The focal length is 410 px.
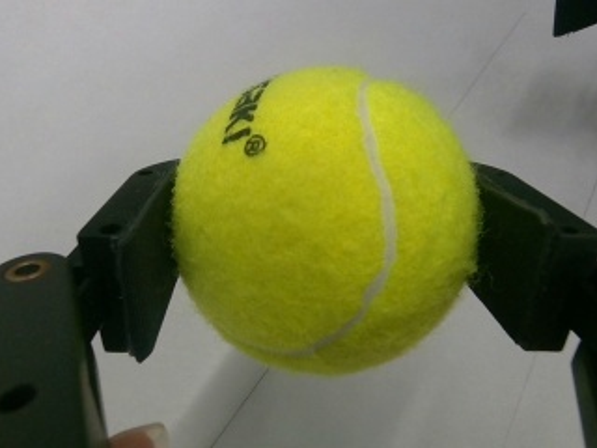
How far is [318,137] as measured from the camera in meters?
0.08

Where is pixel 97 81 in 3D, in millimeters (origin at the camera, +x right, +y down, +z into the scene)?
(-115, -82, 229)

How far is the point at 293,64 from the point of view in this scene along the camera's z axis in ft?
0.85

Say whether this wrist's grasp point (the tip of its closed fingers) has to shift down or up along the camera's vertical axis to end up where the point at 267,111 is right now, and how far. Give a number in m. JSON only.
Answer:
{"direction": "up", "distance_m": 0.018}

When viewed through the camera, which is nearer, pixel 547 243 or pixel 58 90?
pixel 547 243

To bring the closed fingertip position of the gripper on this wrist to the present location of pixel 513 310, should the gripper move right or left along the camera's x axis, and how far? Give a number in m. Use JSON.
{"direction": "right", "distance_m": 0.043}

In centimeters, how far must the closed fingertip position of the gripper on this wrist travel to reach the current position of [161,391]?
9.9

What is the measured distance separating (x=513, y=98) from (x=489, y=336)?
6.90 inches

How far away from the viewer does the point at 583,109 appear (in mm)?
280

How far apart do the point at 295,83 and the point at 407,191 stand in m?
0.03

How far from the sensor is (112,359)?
0.16 meters

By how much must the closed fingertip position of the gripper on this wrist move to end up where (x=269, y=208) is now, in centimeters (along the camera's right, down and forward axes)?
(-0.8, 0.2, -3.2)

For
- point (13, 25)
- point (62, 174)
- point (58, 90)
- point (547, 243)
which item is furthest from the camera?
point (13, 25)

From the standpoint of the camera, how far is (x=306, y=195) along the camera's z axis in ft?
0.24

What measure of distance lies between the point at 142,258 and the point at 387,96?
0.196 feet

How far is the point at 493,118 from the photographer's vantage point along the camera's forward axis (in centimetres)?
26.2

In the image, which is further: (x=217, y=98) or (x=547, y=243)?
(x=217, y=98)

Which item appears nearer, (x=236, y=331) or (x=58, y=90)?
(x=236, y=331)

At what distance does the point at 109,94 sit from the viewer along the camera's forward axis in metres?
0.23

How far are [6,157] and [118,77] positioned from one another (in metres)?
0.07

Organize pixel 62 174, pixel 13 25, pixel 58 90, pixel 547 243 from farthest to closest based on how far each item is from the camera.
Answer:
1. pixel 13 25
2. pixel 58 90
3. pixel 62 174
4. pixel 547 243

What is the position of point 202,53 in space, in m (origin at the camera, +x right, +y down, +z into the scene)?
(-0.061, -0.108, 0.253)

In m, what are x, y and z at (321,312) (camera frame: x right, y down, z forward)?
(0.005, 0.017, 0.079)

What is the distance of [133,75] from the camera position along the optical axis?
23.5 centimetres

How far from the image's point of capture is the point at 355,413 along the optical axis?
15.9 cm

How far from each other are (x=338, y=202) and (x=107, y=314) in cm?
5.0

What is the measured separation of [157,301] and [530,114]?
273mm
